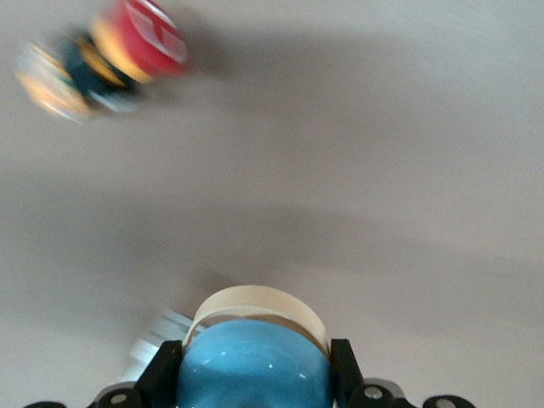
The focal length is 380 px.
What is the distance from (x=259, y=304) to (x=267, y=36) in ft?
0.442

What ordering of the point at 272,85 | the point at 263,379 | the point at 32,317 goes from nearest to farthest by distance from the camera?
1. the point at 263,379
2. the point at 272,85
3. the point at 32,317

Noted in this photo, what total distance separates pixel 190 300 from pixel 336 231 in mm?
119

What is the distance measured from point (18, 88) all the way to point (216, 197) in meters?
0.139

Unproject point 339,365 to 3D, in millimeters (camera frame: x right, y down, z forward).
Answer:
(24, 56, 130)

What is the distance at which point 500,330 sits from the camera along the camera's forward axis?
0.228 metres

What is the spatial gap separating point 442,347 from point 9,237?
319 mm

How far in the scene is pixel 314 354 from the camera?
12.7 centimetres

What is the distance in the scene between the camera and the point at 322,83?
0.198 metres

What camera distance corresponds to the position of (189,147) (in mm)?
228

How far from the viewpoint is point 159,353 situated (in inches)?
5.58

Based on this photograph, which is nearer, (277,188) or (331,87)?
(331,87)

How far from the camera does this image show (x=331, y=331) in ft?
0.839

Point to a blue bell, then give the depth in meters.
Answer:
(254, 378), 0.117 meters

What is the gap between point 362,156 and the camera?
0.680 ft

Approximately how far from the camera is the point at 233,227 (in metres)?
0.242

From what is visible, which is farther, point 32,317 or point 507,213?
point 32,317

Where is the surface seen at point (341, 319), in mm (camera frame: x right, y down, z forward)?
(47, 77, 250)
